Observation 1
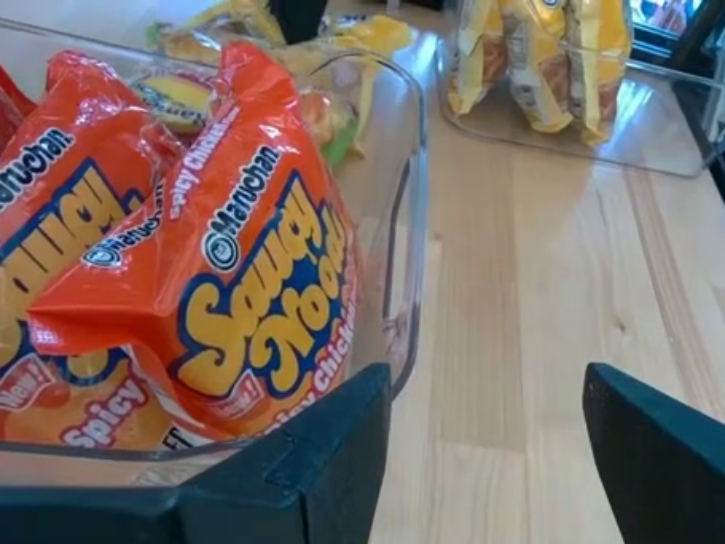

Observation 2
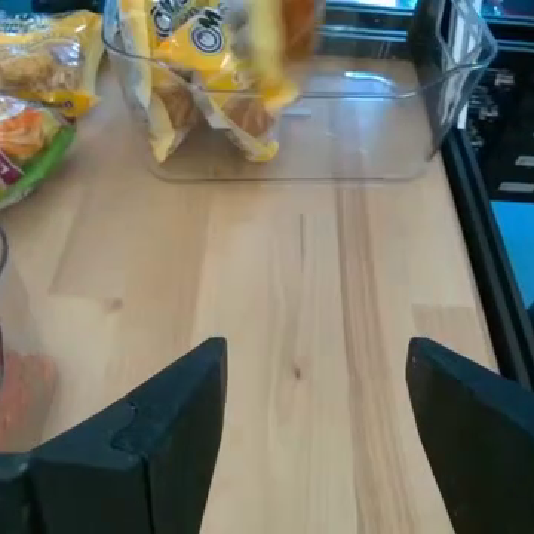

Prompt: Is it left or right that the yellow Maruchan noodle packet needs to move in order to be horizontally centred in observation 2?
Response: right

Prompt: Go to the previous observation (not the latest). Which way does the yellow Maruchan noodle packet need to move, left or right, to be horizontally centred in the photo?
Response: left

